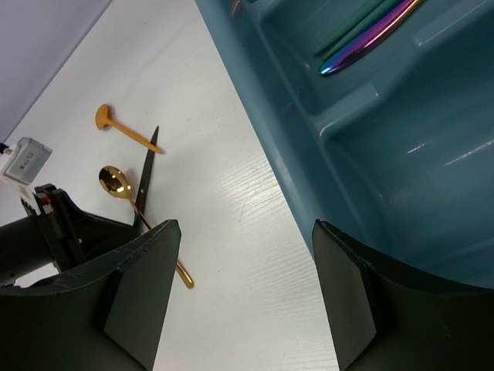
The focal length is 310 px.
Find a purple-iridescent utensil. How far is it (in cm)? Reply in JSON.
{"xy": [370, 39], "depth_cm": 24.2}
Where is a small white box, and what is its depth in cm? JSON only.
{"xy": [27, 158], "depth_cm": 28.8}
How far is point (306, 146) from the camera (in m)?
0.203
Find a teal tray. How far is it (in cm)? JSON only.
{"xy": [309, 154], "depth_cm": 20.0}
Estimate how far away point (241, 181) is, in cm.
32.2
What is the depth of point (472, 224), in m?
0.203
